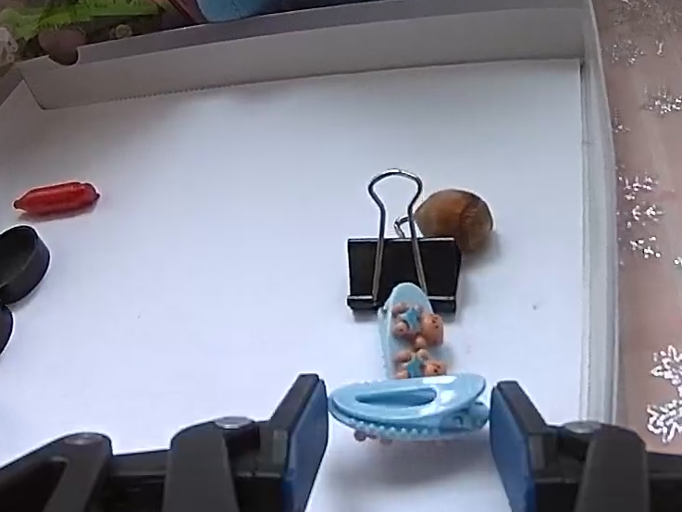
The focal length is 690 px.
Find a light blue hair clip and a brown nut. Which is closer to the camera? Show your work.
Light blue hair clip: pixel (409, 412), depth ~ 14.9 cm
Brown nut: pixel (458, 215), depth ~ 21.6 cm
Depths: 14.9 < 21.6
Closer to the camera: light blue hair clip
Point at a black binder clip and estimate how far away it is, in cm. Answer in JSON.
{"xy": [404, 268], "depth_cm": 21.0}
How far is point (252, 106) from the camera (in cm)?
30.3
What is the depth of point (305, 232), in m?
0.244
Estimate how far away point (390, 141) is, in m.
0.267
